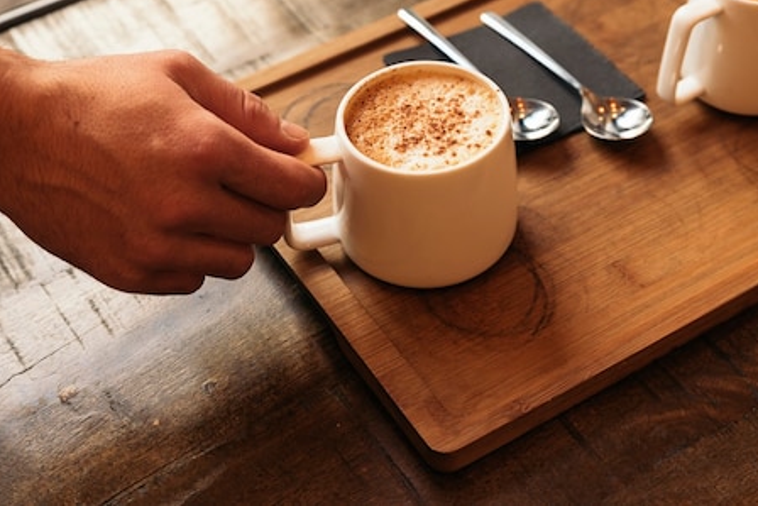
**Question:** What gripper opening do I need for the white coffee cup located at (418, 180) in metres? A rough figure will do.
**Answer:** about 0.11 m

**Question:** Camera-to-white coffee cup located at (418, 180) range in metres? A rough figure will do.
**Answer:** about 0.86 m

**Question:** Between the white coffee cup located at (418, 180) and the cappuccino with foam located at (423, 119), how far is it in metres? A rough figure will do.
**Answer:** about 0.06 m

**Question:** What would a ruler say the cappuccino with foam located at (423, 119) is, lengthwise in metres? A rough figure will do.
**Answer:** about 0.08 m

